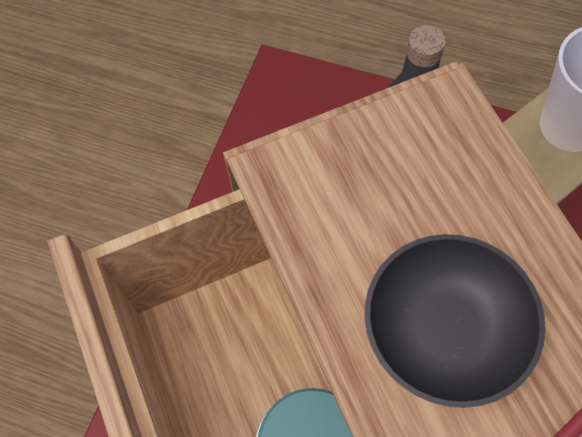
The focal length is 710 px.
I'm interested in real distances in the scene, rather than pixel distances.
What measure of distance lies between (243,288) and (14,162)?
1399mm

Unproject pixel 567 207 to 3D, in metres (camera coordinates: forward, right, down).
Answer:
(0.772, 0.302, -0.012)

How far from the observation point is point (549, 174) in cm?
62.5

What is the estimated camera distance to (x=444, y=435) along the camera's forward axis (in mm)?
369

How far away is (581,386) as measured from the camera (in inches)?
14.85

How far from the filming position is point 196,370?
1.784 ft

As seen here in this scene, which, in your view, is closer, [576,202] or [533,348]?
[533,348]

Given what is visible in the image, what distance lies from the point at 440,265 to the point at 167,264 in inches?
8.06

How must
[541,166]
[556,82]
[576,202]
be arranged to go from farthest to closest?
[576,202] > [541,166] > [556,82]

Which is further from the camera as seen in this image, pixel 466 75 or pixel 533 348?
pixel 466 75

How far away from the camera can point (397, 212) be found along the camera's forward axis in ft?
1.388

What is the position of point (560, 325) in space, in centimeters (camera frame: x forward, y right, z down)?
(39.1, 14.9, 5.9)

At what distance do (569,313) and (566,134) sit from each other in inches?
10.31

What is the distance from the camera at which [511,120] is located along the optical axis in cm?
64.9

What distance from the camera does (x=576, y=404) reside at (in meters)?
0.373

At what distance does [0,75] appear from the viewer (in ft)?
6.243

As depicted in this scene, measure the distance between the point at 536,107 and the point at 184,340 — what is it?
15.00 inches

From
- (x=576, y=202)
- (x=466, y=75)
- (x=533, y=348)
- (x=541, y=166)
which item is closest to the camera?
(x=533, y=348)

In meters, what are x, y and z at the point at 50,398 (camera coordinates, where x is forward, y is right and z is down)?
(1.538, -0.522, 0.390)

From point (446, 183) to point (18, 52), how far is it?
1.773 meters

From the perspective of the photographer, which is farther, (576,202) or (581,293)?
(576,202)

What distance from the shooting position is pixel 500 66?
1.860 metres

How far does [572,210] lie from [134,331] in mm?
506
